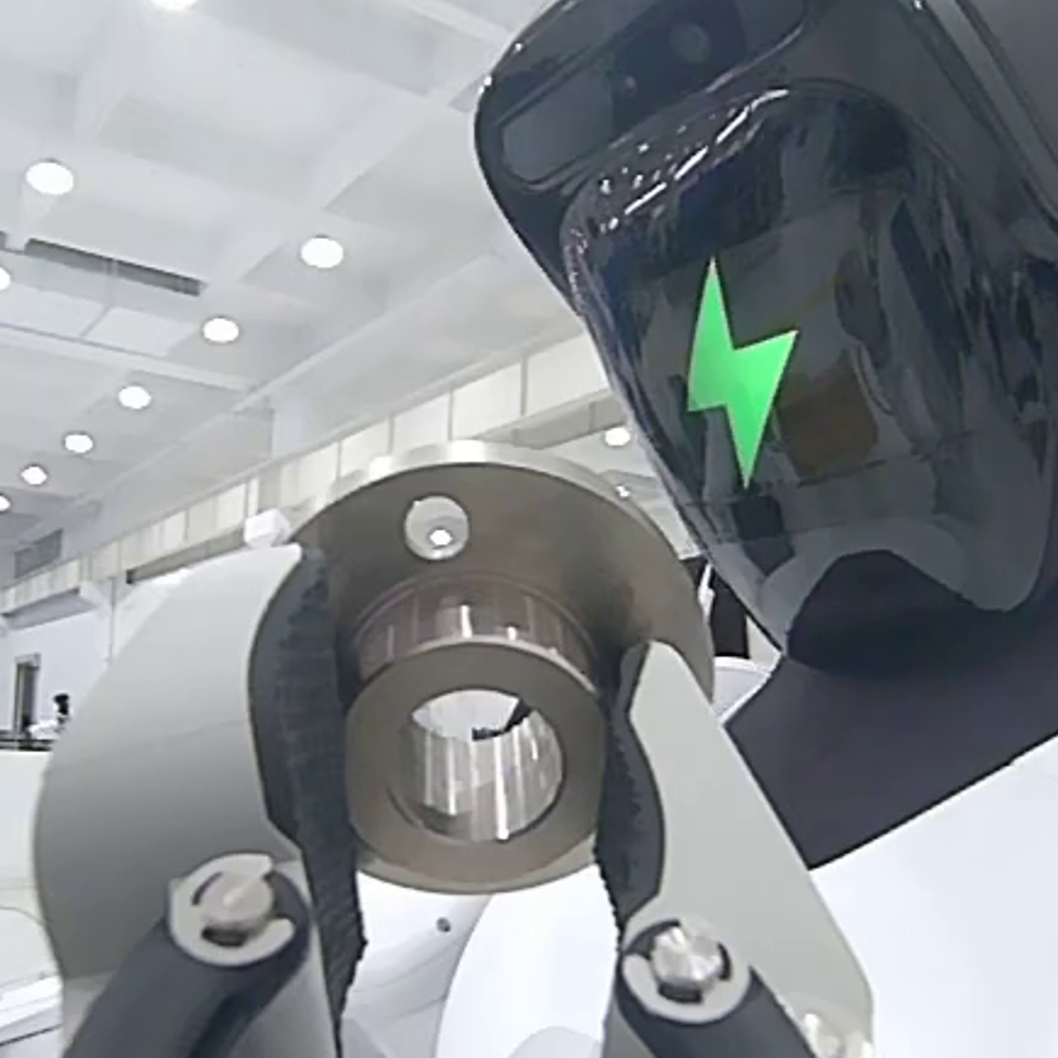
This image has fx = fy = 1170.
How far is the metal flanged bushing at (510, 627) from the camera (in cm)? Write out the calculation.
Actual size: about 5.2 cm
Endpoints: (477, 444), (556, 875)
Size in pixels = sqrt((556 - 477)^2 + (875 - 444)^2) = 438 px
Depth = focal length * actual size / size in pixels = 1170 * 5.2 / 438 = 13.9 cm
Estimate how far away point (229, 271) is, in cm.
699.2
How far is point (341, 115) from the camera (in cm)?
580.8
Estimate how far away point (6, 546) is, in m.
7.722
